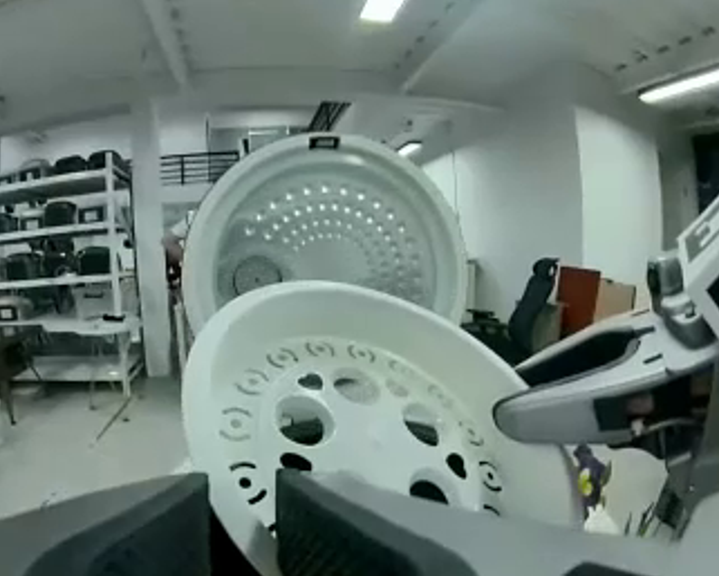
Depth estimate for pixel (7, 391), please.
1.43 metres.
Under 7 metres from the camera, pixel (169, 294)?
Yes.
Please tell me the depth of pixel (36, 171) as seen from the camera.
1.89 metres.
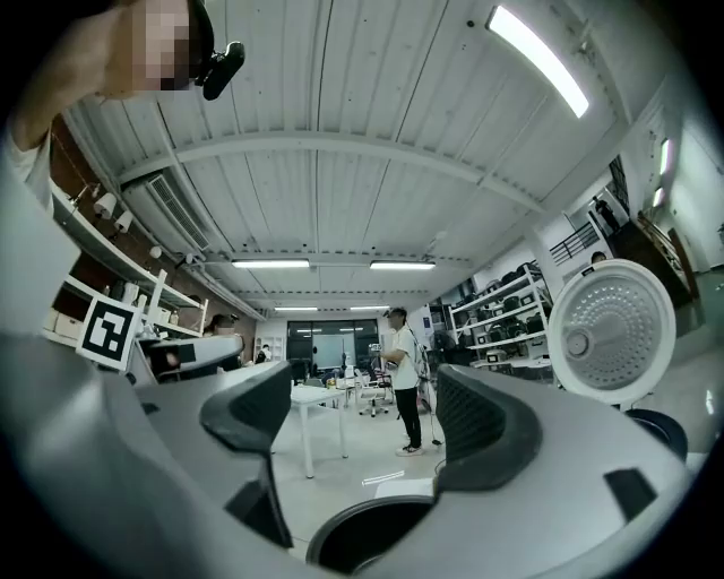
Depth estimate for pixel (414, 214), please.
2.22 metres.
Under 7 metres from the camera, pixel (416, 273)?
Yes.
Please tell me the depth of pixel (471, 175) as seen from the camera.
1.43 metres.
